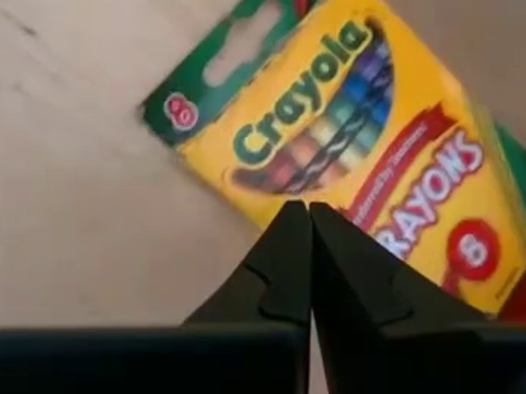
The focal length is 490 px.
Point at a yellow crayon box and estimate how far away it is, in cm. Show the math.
Pixel: (366, 159)
Edge pixels: (221, 21), (508, 295)
Span in pixels = √((508 − 221)² + (295 − 21)²) = 397 px
Actual span ≈ 11.2 cm
Depth = focal length × actual span / span in pixels = 490 × 11.2 / 397 = 13.8 cm
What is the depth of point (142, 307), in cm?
12.4
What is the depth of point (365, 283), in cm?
6.9
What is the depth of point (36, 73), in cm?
12.3
